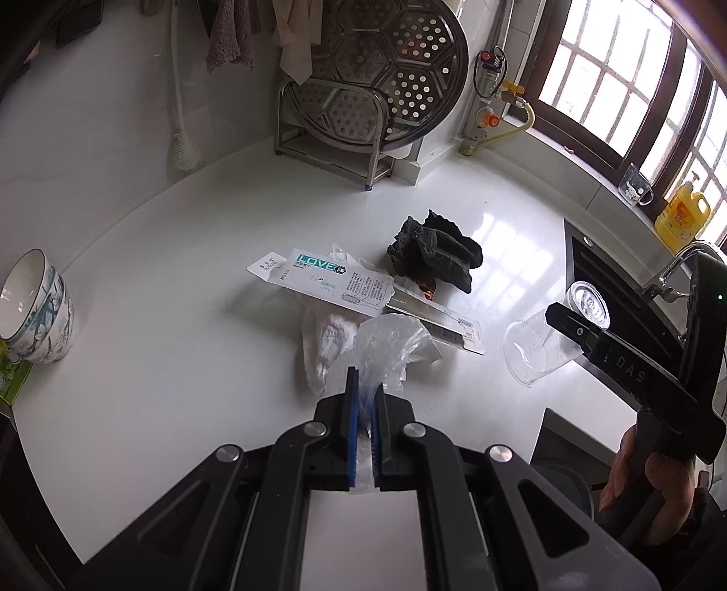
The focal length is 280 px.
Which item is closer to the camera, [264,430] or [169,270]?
[264,430]

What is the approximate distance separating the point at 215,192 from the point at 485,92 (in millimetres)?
608

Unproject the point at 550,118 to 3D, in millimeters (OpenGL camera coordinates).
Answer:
(553, 547, -540)

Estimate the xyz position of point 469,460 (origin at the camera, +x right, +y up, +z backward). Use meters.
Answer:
(0.031, -0.046, -0.068)

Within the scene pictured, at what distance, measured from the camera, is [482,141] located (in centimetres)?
56.9

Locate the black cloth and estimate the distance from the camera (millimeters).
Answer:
(435, 255), 264 millimeters

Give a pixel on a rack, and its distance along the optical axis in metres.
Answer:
[381, 125], 0.340 metres

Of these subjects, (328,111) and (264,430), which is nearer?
(264,430)

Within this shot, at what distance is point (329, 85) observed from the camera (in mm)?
322

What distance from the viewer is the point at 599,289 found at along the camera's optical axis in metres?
0.531

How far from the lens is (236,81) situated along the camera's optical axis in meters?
0.297

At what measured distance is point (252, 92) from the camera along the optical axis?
0.340 m

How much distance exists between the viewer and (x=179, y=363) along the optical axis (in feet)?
0.740

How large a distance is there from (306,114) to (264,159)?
0.407ft

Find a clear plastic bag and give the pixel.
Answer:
[390,344]

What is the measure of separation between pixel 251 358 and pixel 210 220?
22.7 centimetres

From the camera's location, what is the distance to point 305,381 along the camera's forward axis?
24.1cm

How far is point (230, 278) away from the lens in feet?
0.957

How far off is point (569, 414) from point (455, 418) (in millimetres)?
168

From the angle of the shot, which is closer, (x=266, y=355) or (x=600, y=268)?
(x=266, y=355)
